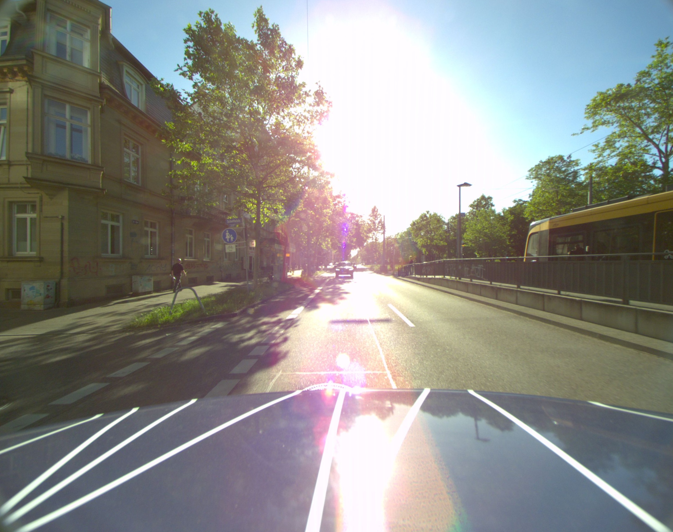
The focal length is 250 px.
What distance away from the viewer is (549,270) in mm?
6178

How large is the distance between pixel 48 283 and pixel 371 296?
11.9 meters

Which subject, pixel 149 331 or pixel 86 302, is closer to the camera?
pixel 149 331

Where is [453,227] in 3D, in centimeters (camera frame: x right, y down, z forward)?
(2933, -960, 6084)

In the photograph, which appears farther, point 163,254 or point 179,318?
point 163,254

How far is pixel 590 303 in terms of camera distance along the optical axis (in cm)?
526

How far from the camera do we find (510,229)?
50635 mm

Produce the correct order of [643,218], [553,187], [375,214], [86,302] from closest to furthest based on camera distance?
[643,218] → [86,302] → [553,187] → [375,214]

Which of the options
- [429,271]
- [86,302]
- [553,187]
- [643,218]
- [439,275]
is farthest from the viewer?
[553,187]

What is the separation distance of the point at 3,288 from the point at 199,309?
7.88m

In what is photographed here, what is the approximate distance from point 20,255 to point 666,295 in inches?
698

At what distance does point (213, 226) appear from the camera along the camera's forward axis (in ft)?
56.3

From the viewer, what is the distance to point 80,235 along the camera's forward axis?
951 cm

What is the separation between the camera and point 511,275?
7.67 meters

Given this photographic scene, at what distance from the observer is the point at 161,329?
6.67m

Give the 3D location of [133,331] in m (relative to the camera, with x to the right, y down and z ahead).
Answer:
(-5.09, 1.66, 6.44)

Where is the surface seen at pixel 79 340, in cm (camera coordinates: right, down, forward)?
(-606, 176, 610)

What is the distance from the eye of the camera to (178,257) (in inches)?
576

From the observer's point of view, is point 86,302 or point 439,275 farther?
point 439,275

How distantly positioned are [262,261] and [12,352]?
24673mm

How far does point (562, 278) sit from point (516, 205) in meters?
64.8

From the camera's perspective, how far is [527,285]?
271 inches

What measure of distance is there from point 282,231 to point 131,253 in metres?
27.3
